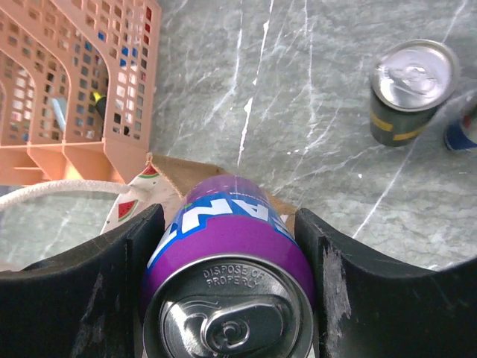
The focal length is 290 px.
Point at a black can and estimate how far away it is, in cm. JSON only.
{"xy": [414, 76], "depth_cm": 20.9}
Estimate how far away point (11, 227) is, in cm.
59.1
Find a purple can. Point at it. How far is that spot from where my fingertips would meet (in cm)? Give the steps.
Where the fingertips would meet: pixel (238, 210), depth ~ 14.9 cm
Purple can: pixel (229, 286), depth ~ 8.4 cm
Forward = object depth - fingertip depth = 8.4 - 14.9 = -6.5 cm
Right of the fingertips ~ -0.1 cm
Down from the fingertips ~ 1.5 cm
Straight-line distance = sqrt(forward**2 + right**2 + down**2) = sqrt((-6.5)**2 + (-0.1)**2 + 1.5**2) = 6.7 cm
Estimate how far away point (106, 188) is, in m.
0.28
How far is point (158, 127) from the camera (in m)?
0.48
